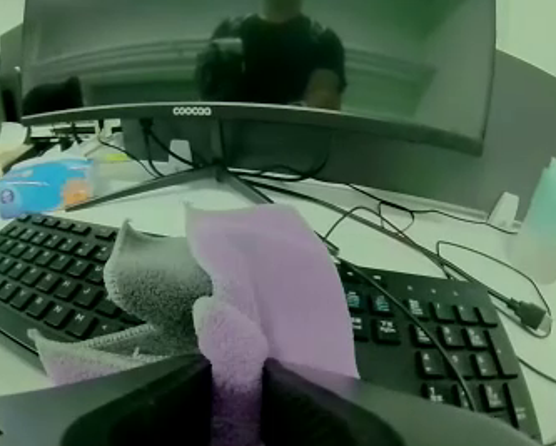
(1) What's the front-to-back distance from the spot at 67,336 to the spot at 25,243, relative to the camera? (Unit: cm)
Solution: 4.7 cm
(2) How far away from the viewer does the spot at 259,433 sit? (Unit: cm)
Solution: 8.8 cm
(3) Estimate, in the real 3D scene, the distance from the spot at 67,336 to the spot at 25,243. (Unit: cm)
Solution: 12.1 cm
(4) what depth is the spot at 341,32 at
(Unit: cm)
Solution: 22.1 cm
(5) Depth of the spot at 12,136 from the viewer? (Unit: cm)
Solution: 41.8 cm
